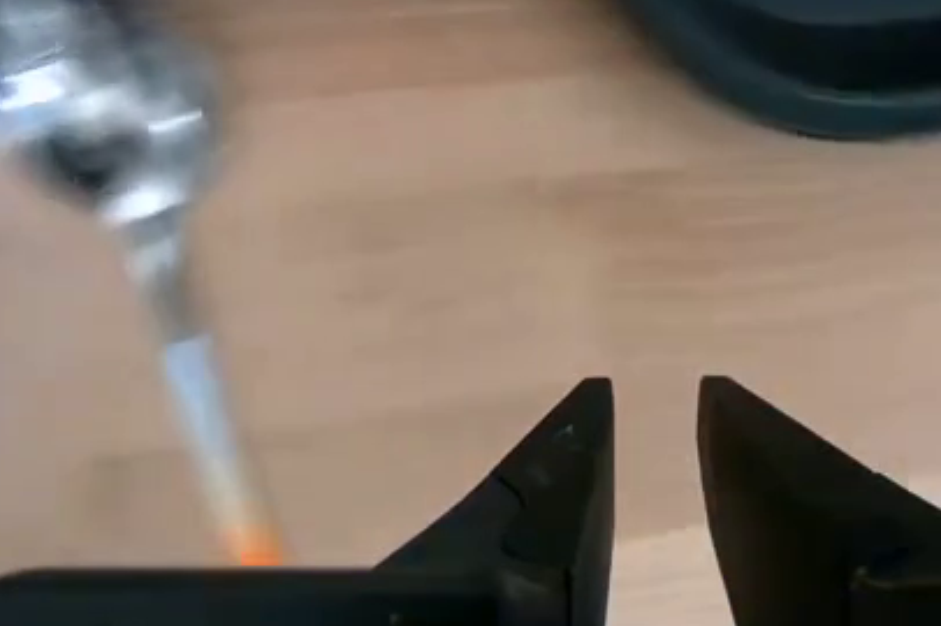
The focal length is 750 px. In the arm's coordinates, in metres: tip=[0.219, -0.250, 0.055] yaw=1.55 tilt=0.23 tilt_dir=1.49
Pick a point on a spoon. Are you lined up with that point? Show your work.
Spoon: at (89, 89)
Where the gripper would land: (552, 258)
Gap right in the picture ≈ -0.090 m
Gap up in the picture ≈ 0.041 m
Picture right, in the arm's axes = (cos(yaw), sin(yaw)) = (cos(1.55), sin(1.55)) = (0.021, 1.000)
Picture up, in the arm's axes = (-sin(yaw), cos(yaw)) = (-1.000, 0.021)
Move = gap right × picture right + gap up × picture up = -0.090 × (0.021, 1.000) + 0.041 × (-1.000, 0.021) = (-0.043, -0.089) m
Goal = tip + move = (0.219, -0.250) + (-0.043, -0.089) = (0.176, -0.339) m
Distance to move = √((-0.043)² + (-0.089)²) = 0.099 m
Lined up (within 0.02 m)? 0.099 ≥ 0.02, so no
